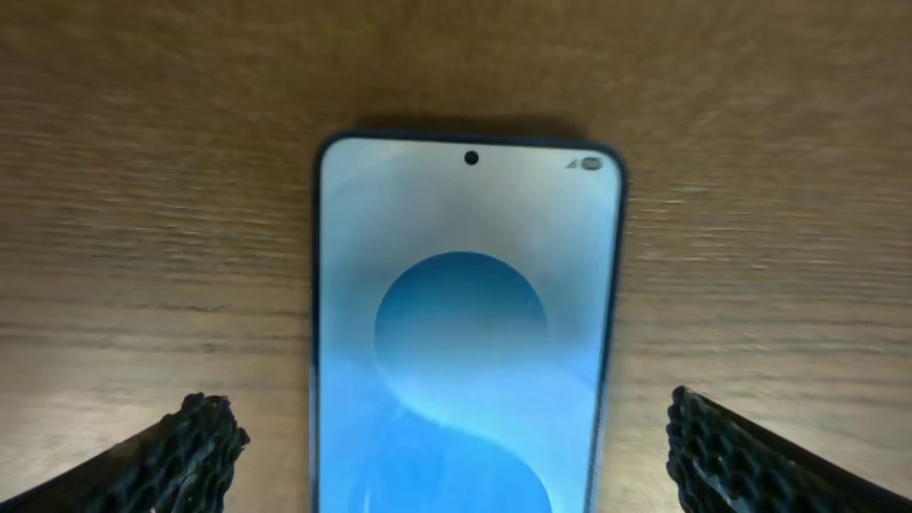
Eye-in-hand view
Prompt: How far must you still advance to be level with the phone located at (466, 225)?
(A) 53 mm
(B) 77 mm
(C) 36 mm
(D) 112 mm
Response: C

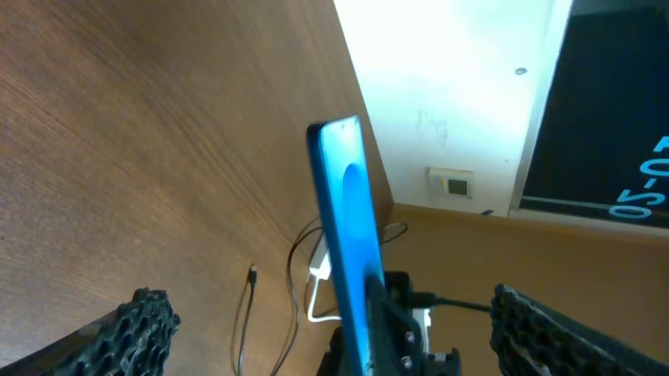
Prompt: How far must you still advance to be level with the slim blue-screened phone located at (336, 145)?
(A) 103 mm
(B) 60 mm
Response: A

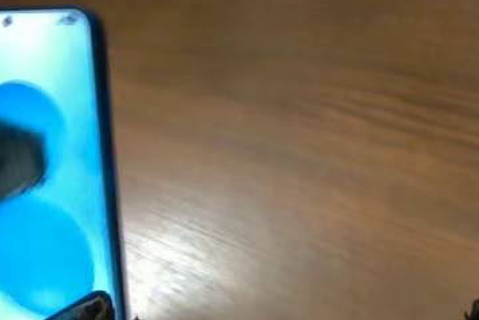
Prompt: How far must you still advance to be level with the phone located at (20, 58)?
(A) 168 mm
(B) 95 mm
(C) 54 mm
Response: B

